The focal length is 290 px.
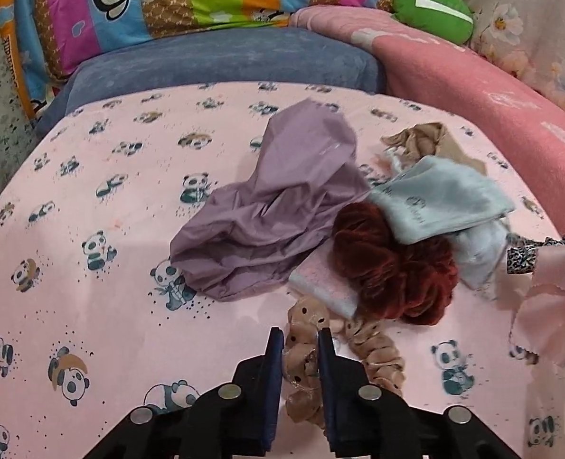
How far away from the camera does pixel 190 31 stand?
2.231ft

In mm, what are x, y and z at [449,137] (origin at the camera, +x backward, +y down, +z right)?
(-214, -83, 141)

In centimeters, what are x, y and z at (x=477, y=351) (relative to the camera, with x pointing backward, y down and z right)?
(-14.2, 7.4, 12.3)

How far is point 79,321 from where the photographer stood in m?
0.145

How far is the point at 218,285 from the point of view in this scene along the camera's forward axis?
0.160 meters

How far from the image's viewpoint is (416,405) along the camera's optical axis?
0.123 metres

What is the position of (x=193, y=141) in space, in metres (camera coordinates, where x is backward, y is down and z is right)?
(-0.268, -0.087, -0.087)

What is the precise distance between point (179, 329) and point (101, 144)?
24.8cm

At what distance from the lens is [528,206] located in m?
0.251

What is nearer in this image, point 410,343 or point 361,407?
point 361,407

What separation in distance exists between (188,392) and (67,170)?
26.5 centimetres

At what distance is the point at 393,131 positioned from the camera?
12.10 inches

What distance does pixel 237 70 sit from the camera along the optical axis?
0.487 meters

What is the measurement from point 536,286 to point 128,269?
0.888 ft

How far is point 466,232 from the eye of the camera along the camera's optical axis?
15.4cm

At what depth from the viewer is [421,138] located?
0.735ft

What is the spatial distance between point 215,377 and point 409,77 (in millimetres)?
668

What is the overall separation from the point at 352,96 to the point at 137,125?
0.911ft

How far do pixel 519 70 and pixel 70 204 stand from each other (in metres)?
1.353

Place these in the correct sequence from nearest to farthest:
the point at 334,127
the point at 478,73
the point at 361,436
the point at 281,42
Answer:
the point at 361,436 → the point at 334,127 → the point at 478,73 → the point at 281,42

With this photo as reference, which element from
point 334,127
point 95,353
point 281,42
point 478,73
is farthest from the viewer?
point 281,42

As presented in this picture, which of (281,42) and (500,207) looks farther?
(281,42)

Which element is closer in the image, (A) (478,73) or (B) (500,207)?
(B) (500,207)
